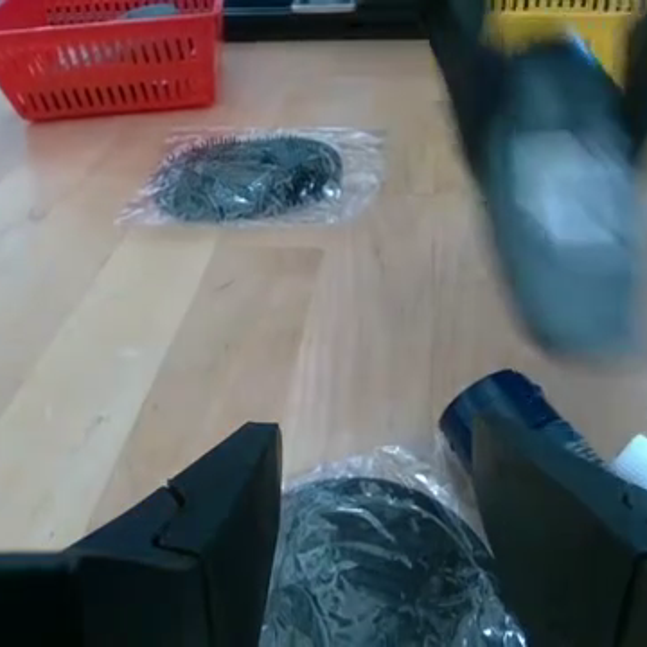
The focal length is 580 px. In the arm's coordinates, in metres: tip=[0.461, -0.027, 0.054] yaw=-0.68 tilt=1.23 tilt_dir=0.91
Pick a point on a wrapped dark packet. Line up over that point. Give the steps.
Wrapped dark packet: at (333, 522)
Going straight down, the gripper lands at: (369, 571)
Gap right in the picture: about -0.009 m
Gap up in the picture: about 0.014 m
Picture right, in the arm's axes = (cos(yaw), sin(yaw)) = (cos(-0.68), sin(-0.68)) = (0.778, -0.629)
Picture up, in the arm's axes = (-sin(yaw), cos(yaw)) = (0.629, 0.778)
Move = gap right * picture right + gap up * picture up = -0.009 * (0.778, -0.629) + 0.014 * (0.629, 0.778) = (0.002, 0.017) m
New position = tip + move = (0.461, -0.027) + (0.002, 0.017) = (0.463, -0.010) m
Length of the move = sqrt(0.002^2 + 0.017^2) = 0.017 m
Lined up already (within 0.02 m)? 0.017 < 0.02, so yes
